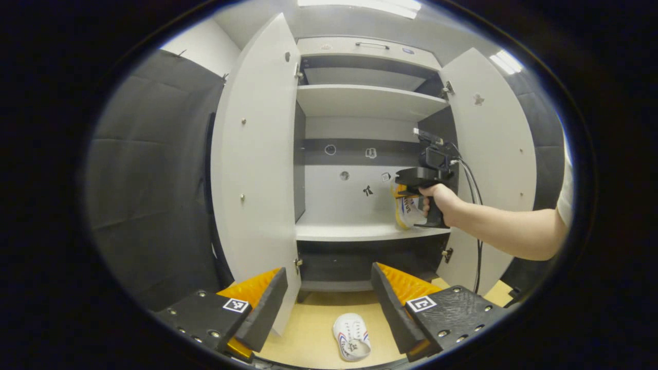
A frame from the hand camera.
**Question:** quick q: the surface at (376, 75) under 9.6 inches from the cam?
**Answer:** no

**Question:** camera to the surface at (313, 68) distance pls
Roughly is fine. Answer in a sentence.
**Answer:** The photo places the surface at (313, 68) at a depth of 18 inches.

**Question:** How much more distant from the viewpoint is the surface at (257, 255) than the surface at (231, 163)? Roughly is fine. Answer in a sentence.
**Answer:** Along the optical axis, the surface at (257, 255) is offset behind the surface at (231, 163) by 2 inches.

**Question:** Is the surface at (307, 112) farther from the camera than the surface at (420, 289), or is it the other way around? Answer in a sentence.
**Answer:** In terms of distance to the camera, between the surface at (307, 112) and the surface at (420, 289) the larger belongs to the surface at (307, 112).

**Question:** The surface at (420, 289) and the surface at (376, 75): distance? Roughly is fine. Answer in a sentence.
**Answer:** The estimated distance from the surface at (376, 75) to the surface at (420, 289) is 29 inches.

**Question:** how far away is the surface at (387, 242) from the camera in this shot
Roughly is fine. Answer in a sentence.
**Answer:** Looking through the camera, the surface at (387, 242) is about 25 inches away.

